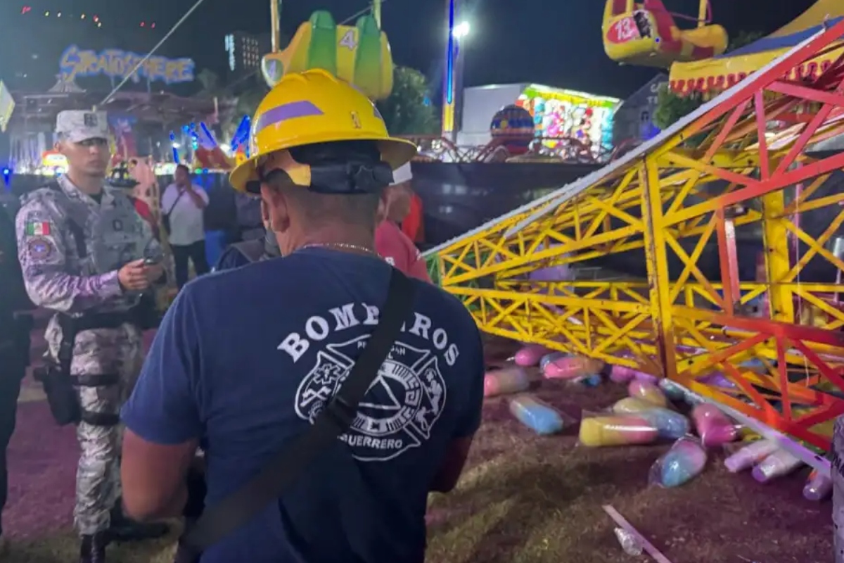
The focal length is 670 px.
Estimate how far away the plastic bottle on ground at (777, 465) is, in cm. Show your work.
Edges: (755, 479), (793, 454)
Real size: about 28.0 cm
Size in pixels = sqrt((793 - 755)^2 + (479 - 454)^2) = 45 px
Distance from the camera = focal length * real size / size in pixels = 670 * 28.0 / 45 = 416.9 cm
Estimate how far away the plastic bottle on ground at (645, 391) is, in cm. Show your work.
Edges: (628, 385), (667, 399)
Real size: about 34.2 cm
Size in pixels = sqrt((667 - 628)^2 + (399 - 385)^2) = 41 px
Distance from the camera = focal length * real size / size in pixels = 670 * 34.2 / 41 = 558.9 cm
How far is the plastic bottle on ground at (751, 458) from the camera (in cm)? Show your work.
Edges: (727, 470), (772, 440)
Real size: about 34.6 cm
Size in pixels = sqrt((772 - 727)^2 + (470 - 440)^2) = 54 px
Distance from the camera = focal length * real size / size in pixels = 670 * 34.6 / 54 = 429.3 cm
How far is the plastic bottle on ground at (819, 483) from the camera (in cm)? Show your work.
Edges: (821, 472), (809, 500)
Real size: about 17.9 cm
Size in pixels = sqrt((821 - 809)^2 + (500 - 472)^2) = 30 px
Distance from the camera = focal length * real size / size in pixels = 670 * 17.9 / 30 = 399.8 cm
